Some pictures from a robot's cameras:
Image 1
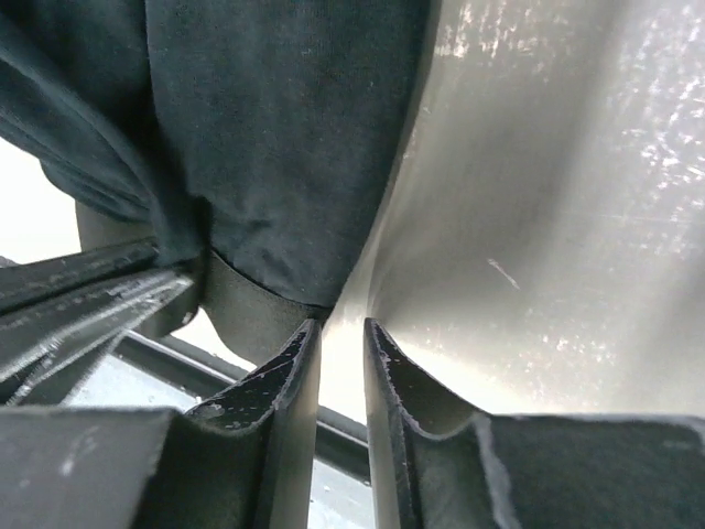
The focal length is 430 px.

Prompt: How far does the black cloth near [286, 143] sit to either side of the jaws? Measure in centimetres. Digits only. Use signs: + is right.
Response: -1.4

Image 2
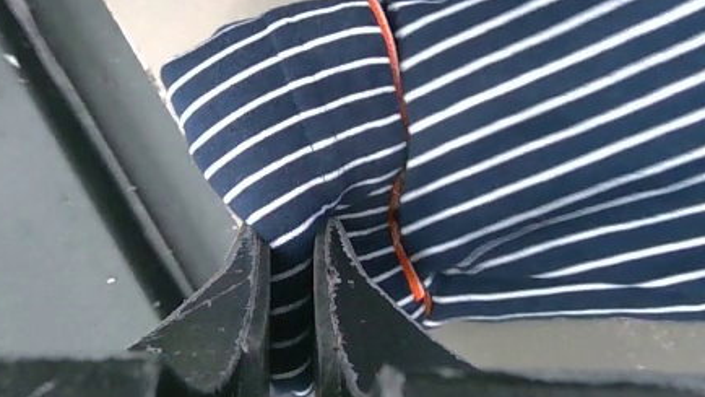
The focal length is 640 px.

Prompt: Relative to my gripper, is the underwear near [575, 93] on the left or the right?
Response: right

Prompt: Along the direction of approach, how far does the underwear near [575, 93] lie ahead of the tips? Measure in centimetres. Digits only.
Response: 1.3

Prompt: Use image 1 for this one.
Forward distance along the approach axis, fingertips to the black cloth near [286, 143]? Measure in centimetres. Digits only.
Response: 2.2

